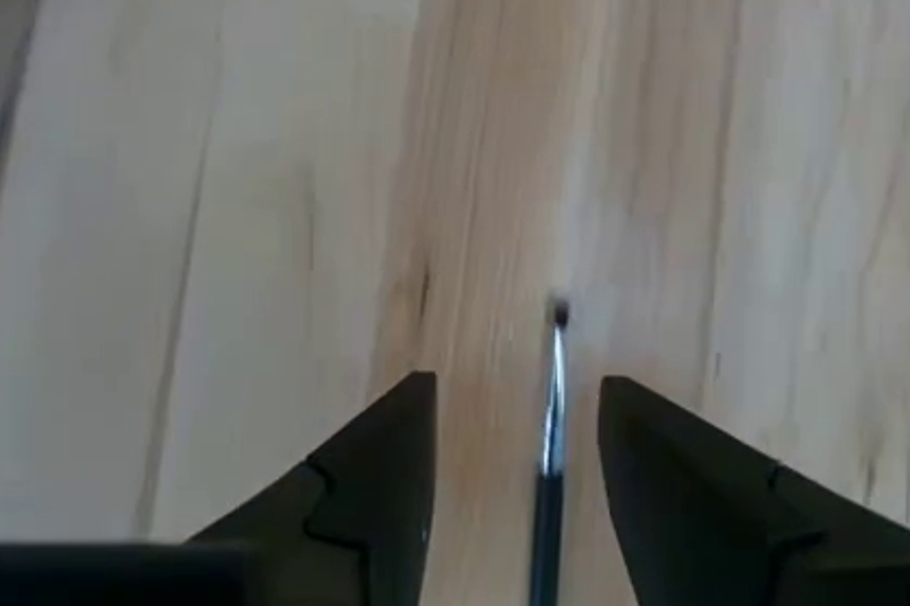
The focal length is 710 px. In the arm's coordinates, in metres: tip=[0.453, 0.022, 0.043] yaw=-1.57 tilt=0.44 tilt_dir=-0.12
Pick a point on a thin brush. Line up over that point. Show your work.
Thin brush: pixel (549, 430)
Going straight down, the gripper lands at: (485, 381)
Error right in the image ≈ 0.015 m
Error up in the image ≈ -0.012 m
Image right, in the arm's axes = (cos(yaw), sin(yaw)) = (cos(-1.57), sin(-1.57)) = (0.001, -1.000)
Image up, in the arm's axes = (-sin(yaw), cos(yaw)) = (1.000, 0.001)
Move = error right × image right + error up × image up = 0.015 × (0.001, -1.000) + (-0.012) × (1.000, 0.001) = (-0.012, -0.015) m
New position = tip + move = (0.453, 0.022) + (-0.012, -0.015) = (0.441, 0.007) m
Length of the move = √((-0.012)² + (-0.015)²) = 0.019 m
Lined up already (within 0.02 m)? 0.019 < 0.02, so yes
